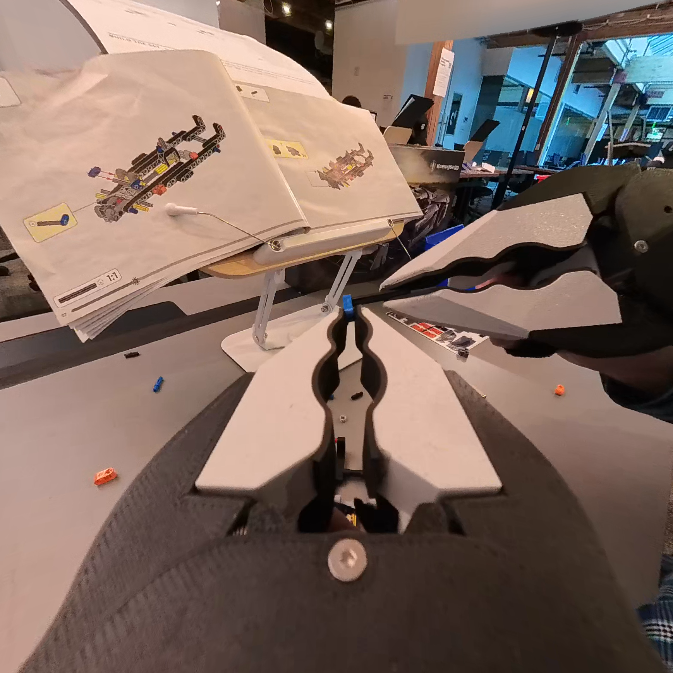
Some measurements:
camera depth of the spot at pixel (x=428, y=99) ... 235.1 cm.
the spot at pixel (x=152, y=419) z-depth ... 34.6 cm.
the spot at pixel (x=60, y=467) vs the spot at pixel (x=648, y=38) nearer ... The spot at pixel (x=60, y=467).
